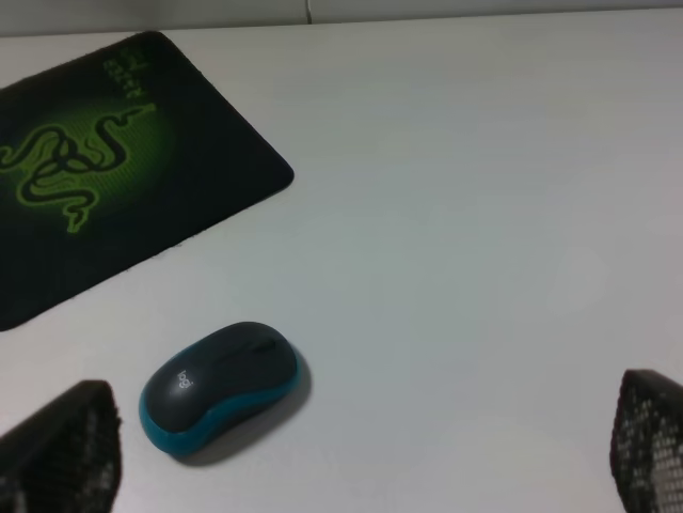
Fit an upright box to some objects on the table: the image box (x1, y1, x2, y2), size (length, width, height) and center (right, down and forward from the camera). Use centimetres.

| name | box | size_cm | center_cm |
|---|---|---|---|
| black and blue computer mouse | [139, 322, 300, 455] | [9.4, 5.3, 3.8] | [-7.2, 8.0, 38.6] |

